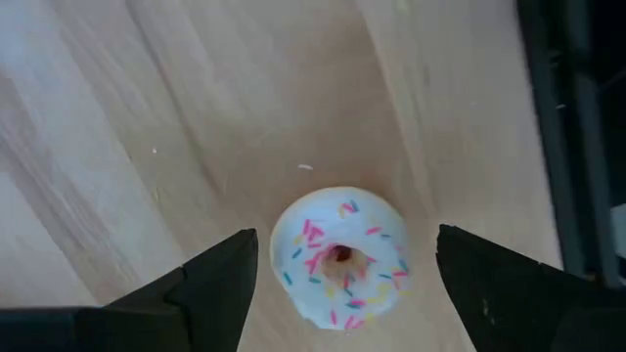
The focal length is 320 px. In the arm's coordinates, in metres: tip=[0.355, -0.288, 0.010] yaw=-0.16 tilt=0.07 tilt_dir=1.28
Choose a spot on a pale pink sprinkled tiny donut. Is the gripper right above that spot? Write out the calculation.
Pale pink sprinkled tiny donut: at (340, 259)
Spot straight below the gripper: (344, 234)
Gap right in the picture ≈ -0.002 m
Gap up in the picture ≈ -0.005 m
Picture right, in the arm's axes = (cos(yaw), sin(yaw)) = (cos(-0.16), sin(-0.16)) = (0.987, -0.159)
Picture up, in the arm's axes = (-sin(yaw), cos(yaw)) = (0.159, 0.987)
Move = gap right × picture right + gap up × picture up = -0.002 × (0.987, -0.159) + (-0.005) × (0.159, 0.987) = (-0.003, -0.005) m
Goal = tip + move = (0.355, -0.288) + (-0.003, -0.005) = (0.352, -0.293) m
Distance to move = √((-0.003)² + (-0.005)²) = 0.006 m
Lined up (within 0.02 m)? 0.006 < 0.02, so yes
